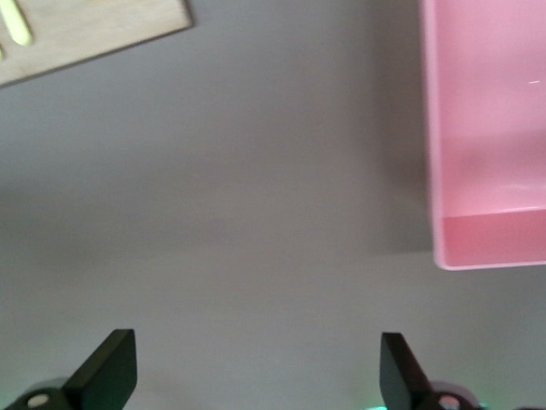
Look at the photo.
how much further back is the spot at column 223, row 327 compared to the spot at column 490, row 297
I need it in inches. Roughly is fine.
approximately 4in
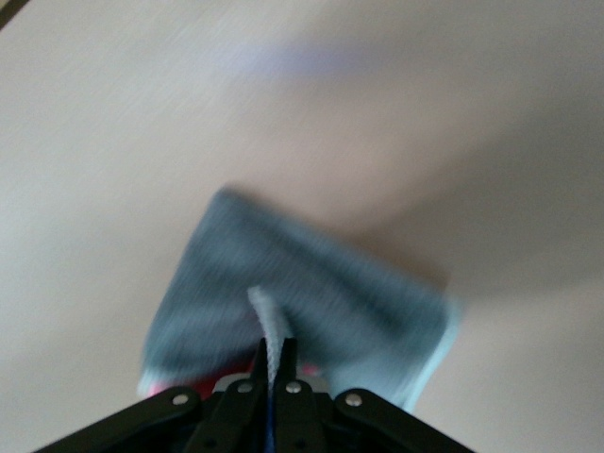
how much further back is the spot at column 147, row 103 compared to the spot at column 565, row 29
I need it in inches. Roughly is fine.
approximately 1in
